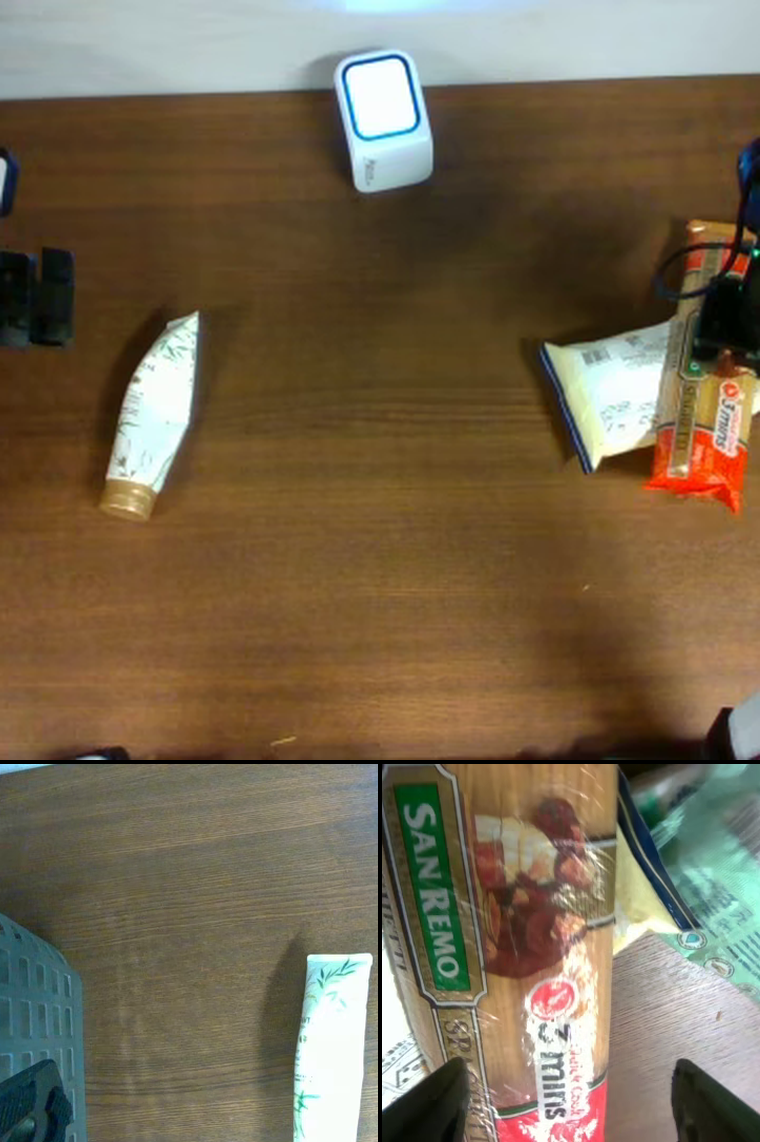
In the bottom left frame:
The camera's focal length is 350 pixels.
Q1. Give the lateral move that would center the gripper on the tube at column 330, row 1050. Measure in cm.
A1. Roughly 8.4cm right.

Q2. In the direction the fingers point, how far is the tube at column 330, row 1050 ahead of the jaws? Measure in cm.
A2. Roughly 16.0cm ahead of the tips.

